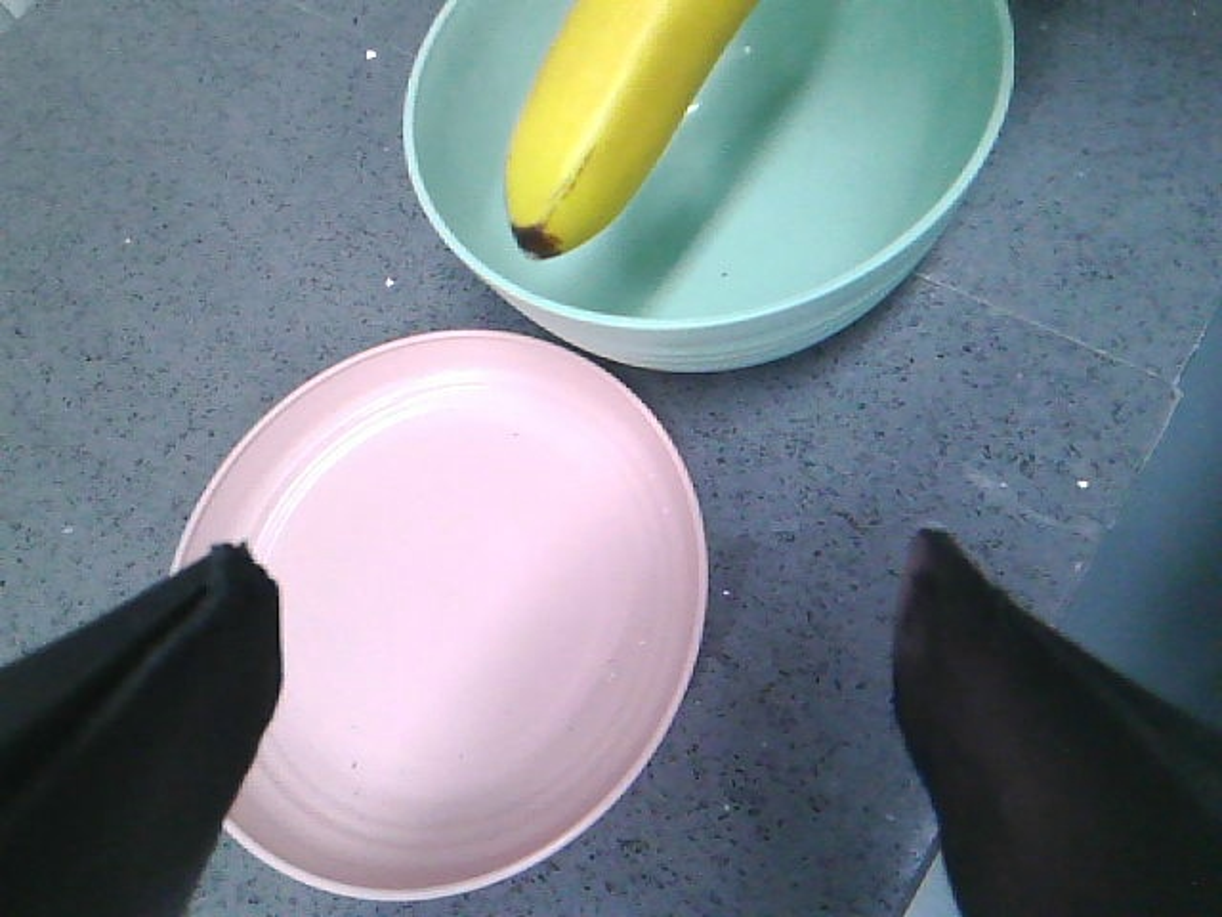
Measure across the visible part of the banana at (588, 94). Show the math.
True size ≈ 4.1 cm
Edges: (542, 65), (667, 143)
Apparent size = sqrt((667 - 542)^2 + (143 - 65)^2) = 147 px
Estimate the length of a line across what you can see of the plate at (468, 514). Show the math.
True size ≈ 19.5 cm
Edges: (397, 340), (504, 876)
Apparent size = sqrt((504 - 397)^2 + (876 - 340)^2) = 547 px
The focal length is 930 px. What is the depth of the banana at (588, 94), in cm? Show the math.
Depth = focal length * true size / apparent size = 930 * 4.1 / 147 = 25.9 cm
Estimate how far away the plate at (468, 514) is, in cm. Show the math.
Depth = focal length * true size / apparent size = 930 * 19.5 / 547 = 33.2 cm
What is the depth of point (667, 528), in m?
0.324
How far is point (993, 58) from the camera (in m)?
0.284
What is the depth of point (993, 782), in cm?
8.5
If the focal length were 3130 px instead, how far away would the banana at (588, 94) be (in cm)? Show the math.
Depth = focal length * true size / apparent size = 3130 * 4.1 / 147 = 87.3 cm
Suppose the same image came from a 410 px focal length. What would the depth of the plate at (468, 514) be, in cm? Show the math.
Depth = focal length * true size / apparent size = 410 * 19.5 / 547 = 14.6 cm
